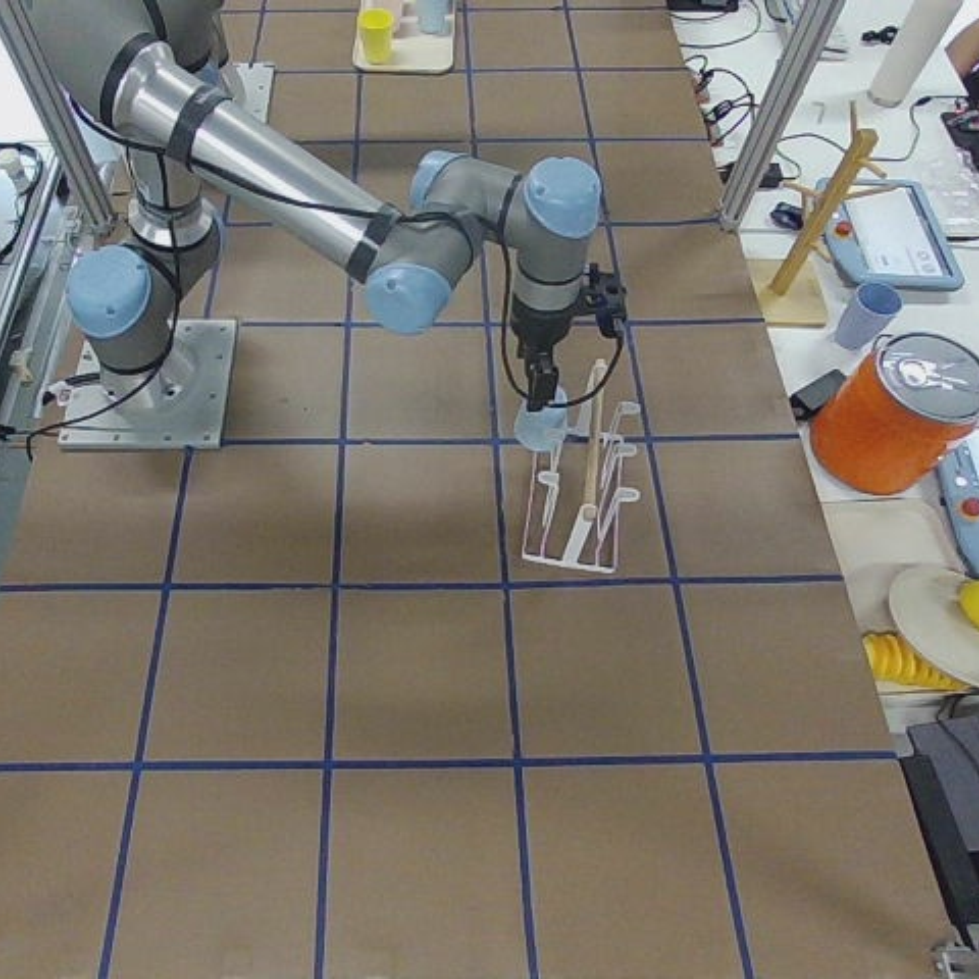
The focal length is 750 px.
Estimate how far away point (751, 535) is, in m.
1.090
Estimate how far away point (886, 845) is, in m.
0.892
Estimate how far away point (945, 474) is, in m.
1.189
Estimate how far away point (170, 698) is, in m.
0.985
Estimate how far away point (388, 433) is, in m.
1.187
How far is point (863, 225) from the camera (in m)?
1.463
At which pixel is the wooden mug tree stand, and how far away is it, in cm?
(794, 278), 142.0 cm
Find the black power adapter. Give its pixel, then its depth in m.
(800, 404), 1.260 m
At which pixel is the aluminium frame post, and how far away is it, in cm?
(808, 39), 110.0 cm
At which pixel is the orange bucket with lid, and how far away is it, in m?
(886, 417), 1.078 m
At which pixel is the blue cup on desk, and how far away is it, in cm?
(873, 304), 130.7 cm
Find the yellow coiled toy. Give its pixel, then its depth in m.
(890, 659), 1.041 m
